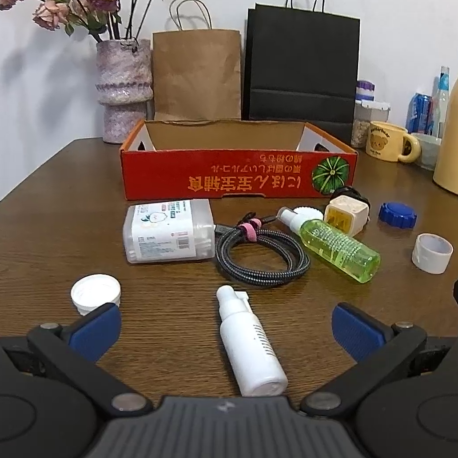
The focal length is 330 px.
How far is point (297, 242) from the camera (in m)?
0.33
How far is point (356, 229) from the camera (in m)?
0.37
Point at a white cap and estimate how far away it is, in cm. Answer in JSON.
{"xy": [92, 291], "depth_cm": 24.4}
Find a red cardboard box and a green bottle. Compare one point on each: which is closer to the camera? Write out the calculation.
Red cardboard box: at (208, 158), depth ~ 41.9 cm
Green bottle: at (358, 260), depth ~ 28.1 cm
Depths: 28.1 < 41.9
Answer: green bottle
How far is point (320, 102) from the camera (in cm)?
70.6
